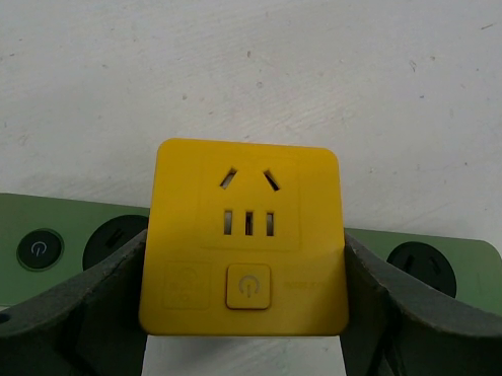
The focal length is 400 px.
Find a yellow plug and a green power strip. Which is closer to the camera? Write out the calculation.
Yellow plug: pixel (244, 259), depth ≈ 11.0 cm
Green power strip: pixel (23, 242), depth ≈ 16.1 cm
Depths: 11.0 < 16.1
Closer: yellow plug
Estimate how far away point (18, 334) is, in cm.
6.2
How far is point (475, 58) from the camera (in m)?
0.251
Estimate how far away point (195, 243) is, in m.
0.110
